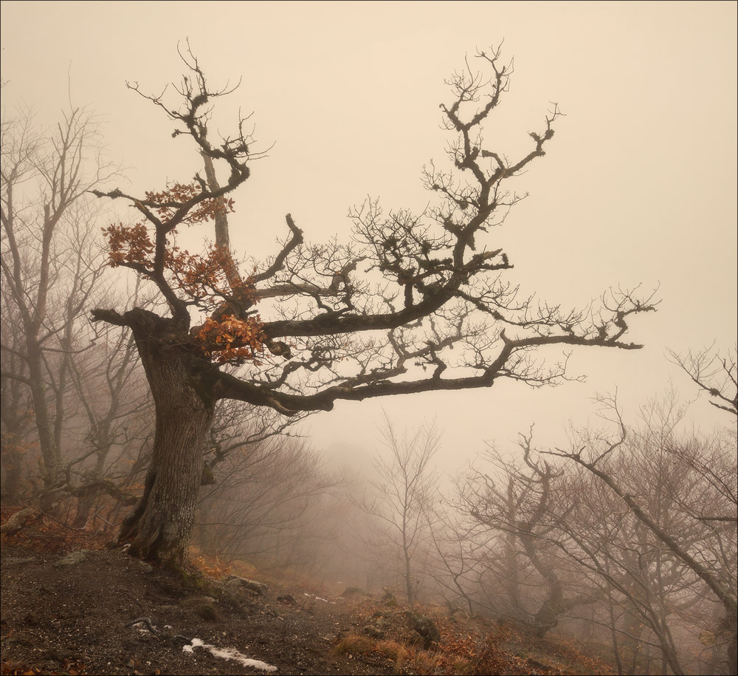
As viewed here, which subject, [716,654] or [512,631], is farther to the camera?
[716,654]

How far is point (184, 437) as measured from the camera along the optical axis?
7629 millimetres

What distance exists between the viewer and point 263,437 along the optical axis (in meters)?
12.0

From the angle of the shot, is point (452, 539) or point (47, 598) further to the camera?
point (452, 539)

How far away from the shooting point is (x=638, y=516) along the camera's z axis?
892 centimetres

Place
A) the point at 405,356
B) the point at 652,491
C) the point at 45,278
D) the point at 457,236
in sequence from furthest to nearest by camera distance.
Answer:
the point at 652,491 > the point at 45,278 > the point at 405,356 > the point at 457,236

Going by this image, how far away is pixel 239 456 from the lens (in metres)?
18.7

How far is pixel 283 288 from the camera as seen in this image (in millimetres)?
9070

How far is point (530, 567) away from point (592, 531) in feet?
49.6

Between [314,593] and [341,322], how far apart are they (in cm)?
1506

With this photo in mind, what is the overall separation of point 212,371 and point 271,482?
1483cm

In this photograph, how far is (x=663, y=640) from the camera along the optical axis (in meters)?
8.55

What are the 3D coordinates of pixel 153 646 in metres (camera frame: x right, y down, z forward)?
(-2.64, 3.79, 4.58)

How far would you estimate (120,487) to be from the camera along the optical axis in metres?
10.4

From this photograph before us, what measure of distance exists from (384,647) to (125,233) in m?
8.91

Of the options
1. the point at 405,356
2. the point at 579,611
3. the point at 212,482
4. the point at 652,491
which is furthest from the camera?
the point at 579,611

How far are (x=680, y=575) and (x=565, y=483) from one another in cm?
485

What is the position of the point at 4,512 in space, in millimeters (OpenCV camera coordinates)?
(-9817, 4685, 10023)

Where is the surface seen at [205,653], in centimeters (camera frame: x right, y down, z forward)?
(-207, 399, 472)

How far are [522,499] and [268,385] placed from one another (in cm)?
1368

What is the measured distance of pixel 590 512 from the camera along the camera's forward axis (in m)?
14.5

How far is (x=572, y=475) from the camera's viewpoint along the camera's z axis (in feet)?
64.1

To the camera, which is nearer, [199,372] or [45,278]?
[199,372]
